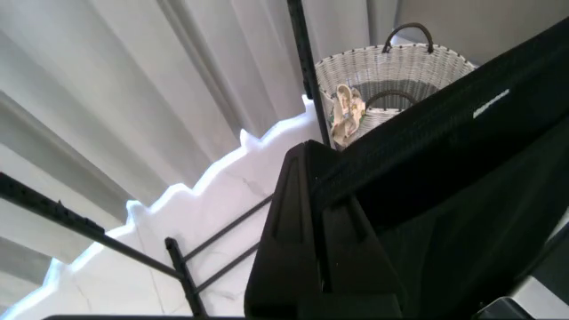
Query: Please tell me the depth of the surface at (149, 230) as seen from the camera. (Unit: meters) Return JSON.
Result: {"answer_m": 1.263}
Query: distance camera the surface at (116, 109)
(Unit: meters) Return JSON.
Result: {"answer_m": 1.006}
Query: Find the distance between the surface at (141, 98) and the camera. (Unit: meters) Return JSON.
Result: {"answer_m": 1.030}
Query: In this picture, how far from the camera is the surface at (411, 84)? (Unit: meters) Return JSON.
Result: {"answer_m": 1.020}
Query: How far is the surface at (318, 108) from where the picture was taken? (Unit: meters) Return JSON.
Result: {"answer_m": 0.903}
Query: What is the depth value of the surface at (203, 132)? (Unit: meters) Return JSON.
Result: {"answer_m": 1.249}
